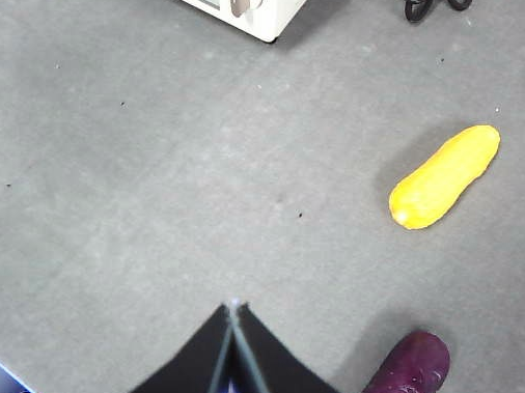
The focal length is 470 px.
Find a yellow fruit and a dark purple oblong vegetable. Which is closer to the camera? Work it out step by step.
Yellow fruit: at (427, 192), depth: about 39.6 cm
Dark purple oblong vegetable: at (413, 370), depth: about 34.2 cm
Depths: 34.2 < 39.6
Answer: dark purple oblong vegetable
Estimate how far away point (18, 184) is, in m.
0.445
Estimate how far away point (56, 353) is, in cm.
38.8
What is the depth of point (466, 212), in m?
0.434
